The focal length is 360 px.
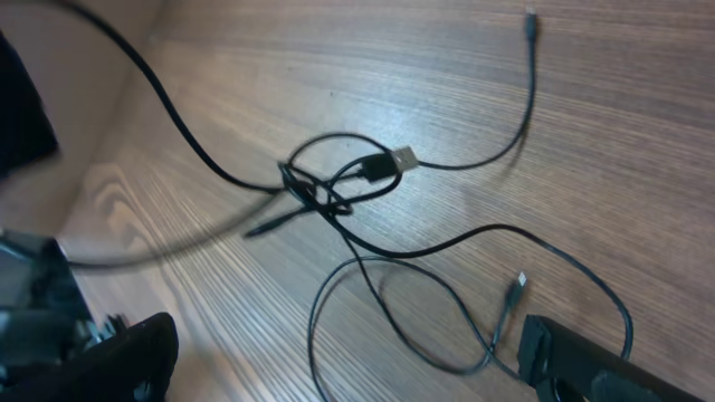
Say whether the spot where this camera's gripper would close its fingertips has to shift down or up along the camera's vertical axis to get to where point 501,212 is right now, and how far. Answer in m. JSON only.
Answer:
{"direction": "up", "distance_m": 0.025}

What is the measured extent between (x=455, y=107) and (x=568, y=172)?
4.48 inches

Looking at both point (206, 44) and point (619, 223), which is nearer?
point (619, 223)

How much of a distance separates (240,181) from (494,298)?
350mm

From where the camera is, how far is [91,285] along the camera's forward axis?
672 mm

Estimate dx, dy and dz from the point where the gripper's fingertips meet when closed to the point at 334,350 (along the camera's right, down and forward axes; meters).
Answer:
(-0.018, 0.109, 0.252)

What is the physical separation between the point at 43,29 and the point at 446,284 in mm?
862

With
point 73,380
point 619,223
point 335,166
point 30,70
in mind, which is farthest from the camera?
point 30,70

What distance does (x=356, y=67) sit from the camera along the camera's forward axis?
418 mm

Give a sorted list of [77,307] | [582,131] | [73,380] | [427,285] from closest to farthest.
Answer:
[73,380]
[582,131]
[427,285]
[77,307]

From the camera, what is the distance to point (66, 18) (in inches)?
27.37

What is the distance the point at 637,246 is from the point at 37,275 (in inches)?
96.02

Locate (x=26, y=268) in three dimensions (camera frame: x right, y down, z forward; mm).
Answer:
(-1639, 342, 1795)

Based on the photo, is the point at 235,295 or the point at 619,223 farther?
the point at 235,295

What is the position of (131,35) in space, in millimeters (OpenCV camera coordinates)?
(-478, -355, 770)

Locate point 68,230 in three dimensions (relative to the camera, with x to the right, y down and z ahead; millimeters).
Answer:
(-636, 68, 800)

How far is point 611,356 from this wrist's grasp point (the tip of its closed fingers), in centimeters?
5.7

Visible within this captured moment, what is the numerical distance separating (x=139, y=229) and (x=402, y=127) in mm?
504

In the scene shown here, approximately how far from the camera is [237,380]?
409mm

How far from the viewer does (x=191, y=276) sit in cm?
50.2

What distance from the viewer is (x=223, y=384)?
1.372ft

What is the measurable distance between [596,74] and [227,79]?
0.494 metres

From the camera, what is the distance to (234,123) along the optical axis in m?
0.531

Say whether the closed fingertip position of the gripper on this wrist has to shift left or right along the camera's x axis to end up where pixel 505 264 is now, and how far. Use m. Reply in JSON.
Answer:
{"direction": "right", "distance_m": 0.118}

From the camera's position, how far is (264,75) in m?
0.518

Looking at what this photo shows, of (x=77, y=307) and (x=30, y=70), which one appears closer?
(x=30, y=70)

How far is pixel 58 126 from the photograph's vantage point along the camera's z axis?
29.62 inches
